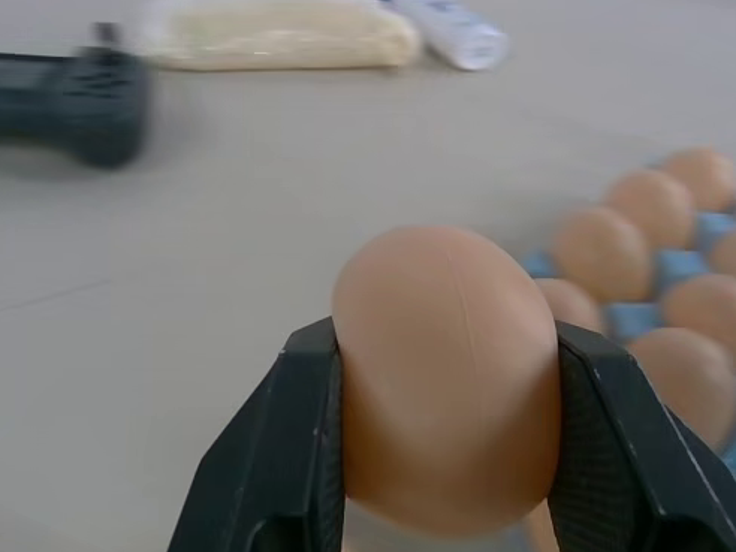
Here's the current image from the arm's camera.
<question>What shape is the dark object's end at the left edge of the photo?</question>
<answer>Roughly cylindrical</answer>
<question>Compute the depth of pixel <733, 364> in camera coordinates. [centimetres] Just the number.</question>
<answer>19.0</answer>
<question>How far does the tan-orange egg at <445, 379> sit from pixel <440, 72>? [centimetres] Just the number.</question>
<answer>38.3</answer>
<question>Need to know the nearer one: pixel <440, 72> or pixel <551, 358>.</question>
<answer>pixel <551, 358></answer>
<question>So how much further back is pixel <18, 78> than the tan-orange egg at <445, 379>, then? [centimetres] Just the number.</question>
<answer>24.5</answer>
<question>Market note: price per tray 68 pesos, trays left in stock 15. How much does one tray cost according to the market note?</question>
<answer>One tray costs 68 pesos.</answer>
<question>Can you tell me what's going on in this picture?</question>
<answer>A gripper with two dark fingers is holding a brown egg above a pale surface, with more brown eggs in a blue tray to the right and a few blurry items in the background.</answer>
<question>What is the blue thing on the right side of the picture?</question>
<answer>A tray or carton</answer>
